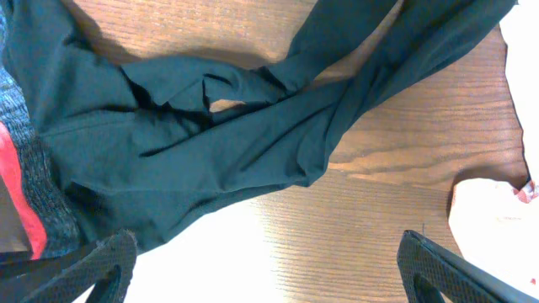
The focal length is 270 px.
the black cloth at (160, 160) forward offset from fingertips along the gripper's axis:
0.181 m
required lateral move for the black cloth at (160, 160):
Left
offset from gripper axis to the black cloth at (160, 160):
Left 0.112 m, down 0.056 m
